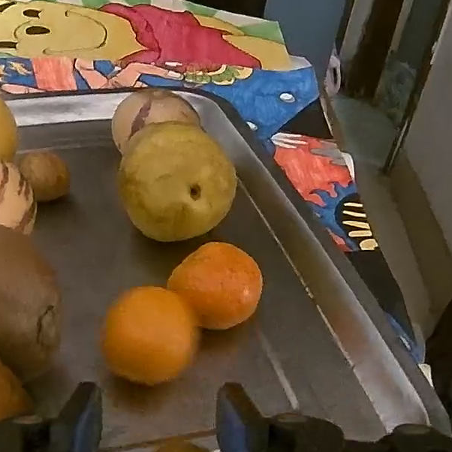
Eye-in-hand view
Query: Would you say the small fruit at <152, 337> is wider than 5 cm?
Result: no
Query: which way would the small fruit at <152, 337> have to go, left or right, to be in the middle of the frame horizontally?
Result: right
